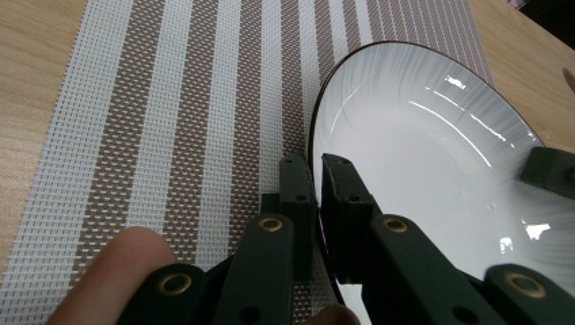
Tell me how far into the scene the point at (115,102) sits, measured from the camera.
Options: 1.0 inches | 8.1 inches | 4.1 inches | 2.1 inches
4.1 inches
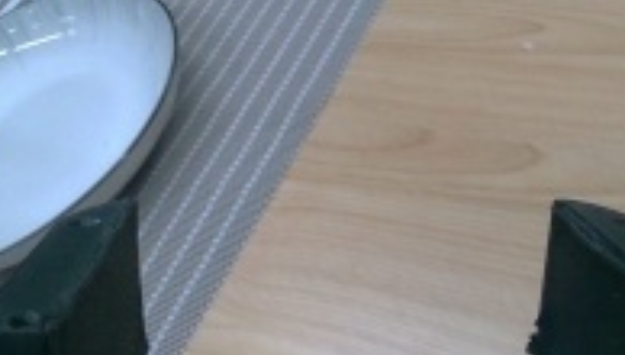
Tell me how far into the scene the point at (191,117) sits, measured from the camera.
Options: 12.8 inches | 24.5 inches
12.8 inches
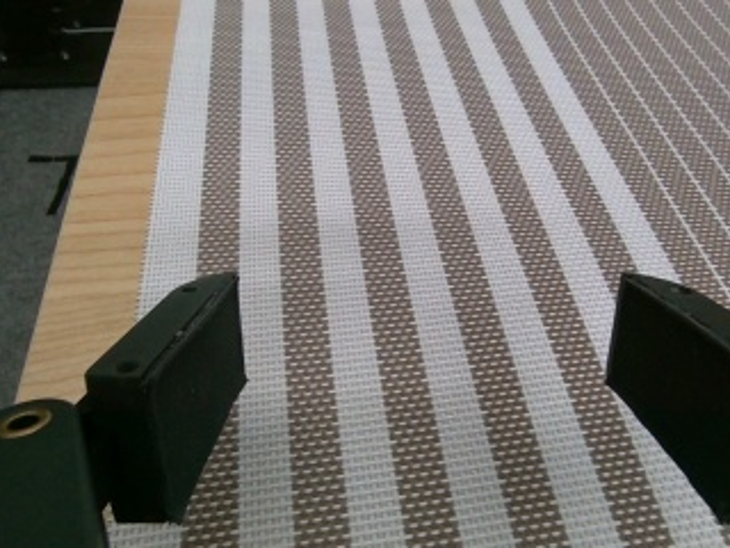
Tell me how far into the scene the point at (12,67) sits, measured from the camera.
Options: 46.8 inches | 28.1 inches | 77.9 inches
46.8 inches
